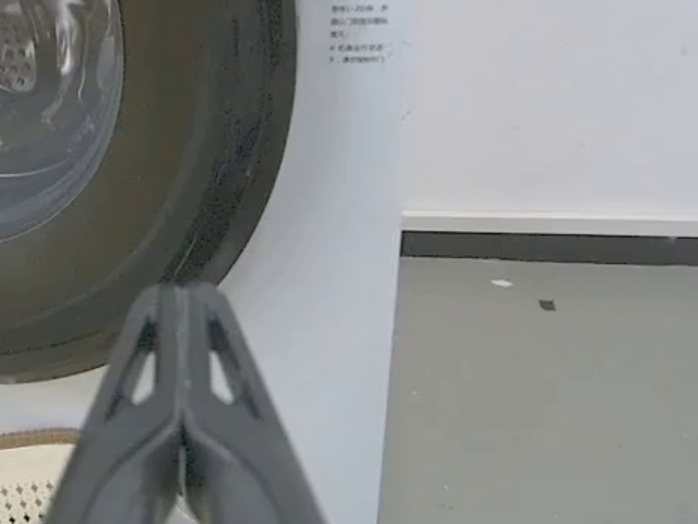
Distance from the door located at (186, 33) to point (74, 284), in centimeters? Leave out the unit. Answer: 18.8
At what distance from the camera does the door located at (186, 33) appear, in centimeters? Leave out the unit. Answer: 37.3
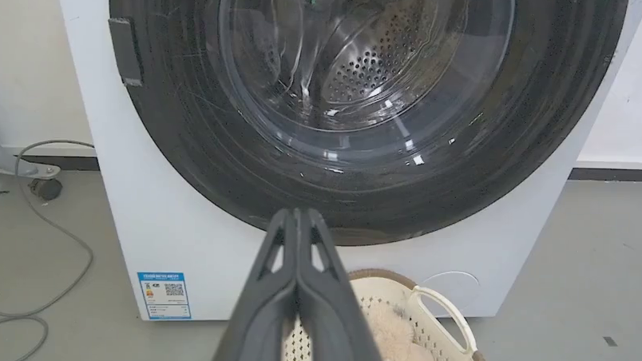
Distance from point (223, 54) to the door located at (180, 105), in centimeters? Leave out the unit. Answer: 7.4
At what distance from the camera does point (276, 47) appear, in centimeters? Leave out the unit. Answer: 46.0
